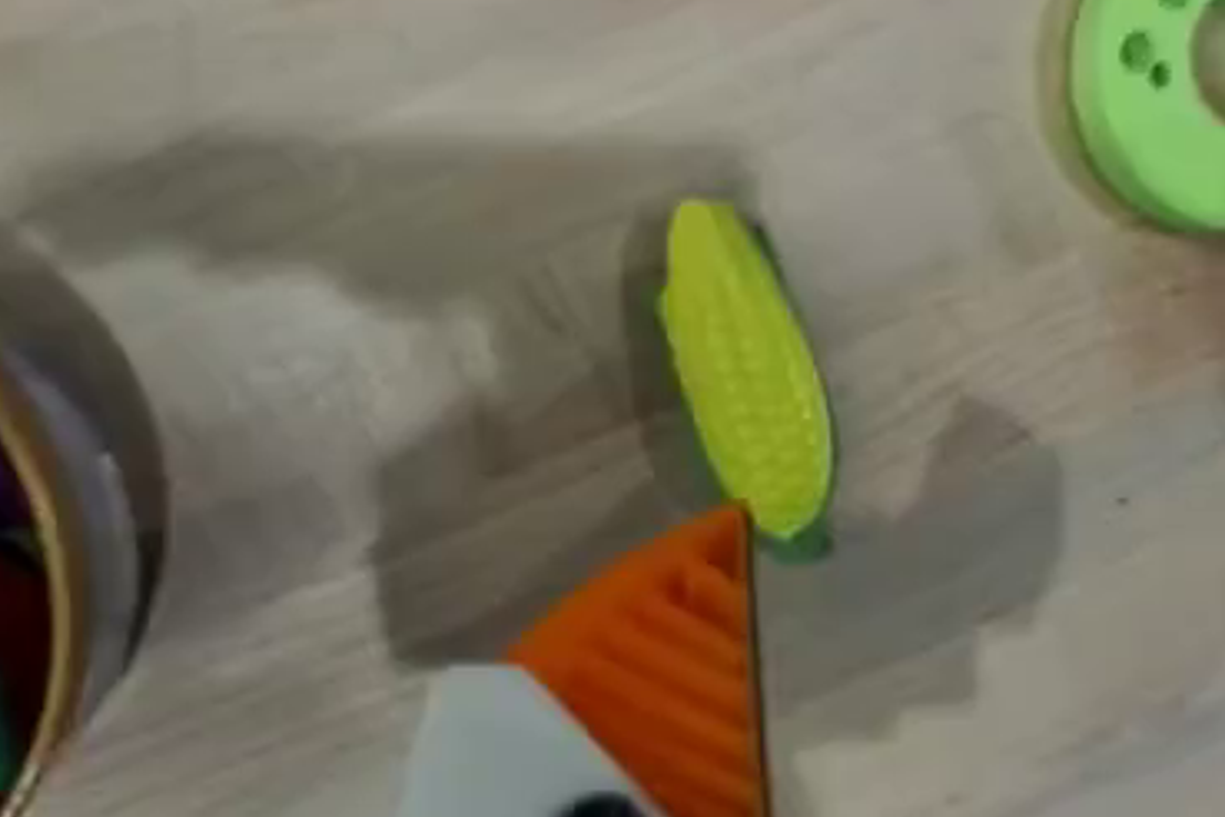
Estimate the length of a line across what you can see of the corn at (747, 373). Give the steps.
Actual size: about 9.7 cm
Edges: (690, 201), (809, 560)
Apparent size = sqrt((809 - 690)^2 + (560 - 201)^2) = 378 px
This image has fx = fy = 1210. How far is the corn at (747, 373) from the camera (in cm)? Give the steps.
Distance = focal length * actual size / apparent size = 1210 * 9.7 / 378 = 31.1 cm
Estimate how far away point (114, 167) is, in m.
0.29
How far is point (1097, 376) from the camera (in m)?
0.36
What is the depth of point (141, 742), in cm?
29.4
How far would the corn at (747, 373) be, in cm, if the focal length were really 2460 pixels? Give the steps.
Distance = focal length * actual size / apparent size = 2460 * 9.7 / 378 = 63.1 cm
